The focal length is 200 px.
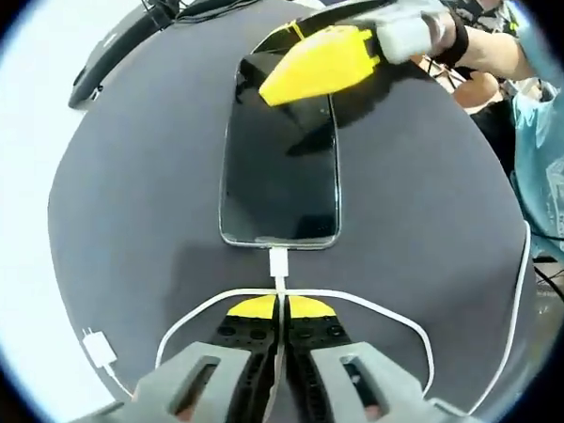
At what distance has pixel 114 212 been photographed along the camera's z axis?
0.157m

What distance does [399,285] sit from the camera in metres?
0.105

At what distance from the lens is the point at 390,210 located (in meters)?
0.113

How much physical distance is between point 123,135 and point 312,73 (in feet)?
0.763

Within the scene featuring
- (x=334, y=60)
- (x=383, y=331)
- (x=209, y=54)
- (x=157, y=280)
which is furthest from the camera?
(x=209, y=54)

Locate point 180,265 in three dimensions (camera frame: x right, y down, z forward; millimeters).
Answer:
(-76, 41, 133)

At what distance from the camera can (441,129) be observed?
0.111 metres

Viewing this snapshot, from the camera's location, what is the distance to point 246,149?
133mm

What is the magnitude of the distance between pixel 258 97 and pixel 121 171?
0.167 metres

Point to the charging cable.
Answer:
(277, 279)

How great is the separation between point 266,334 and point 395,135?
144 millimetres

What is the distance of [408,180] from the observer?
4.45 inches

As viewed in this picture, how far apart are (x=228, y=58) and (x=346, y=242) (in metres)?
0.204

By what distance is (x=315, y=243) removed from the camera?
11.8 cm

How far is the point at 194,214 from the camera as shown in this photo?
136mm

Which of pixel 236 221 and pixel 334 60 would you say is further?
pixel 236 221

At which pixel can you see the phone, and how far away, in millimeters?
[281, 159], 126 millimeters

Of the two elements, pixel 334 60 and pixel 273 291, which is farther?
pixel 273 291

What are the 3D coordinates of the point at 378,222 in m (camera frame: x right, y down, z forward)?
(0.060, 0.007, 0.114)
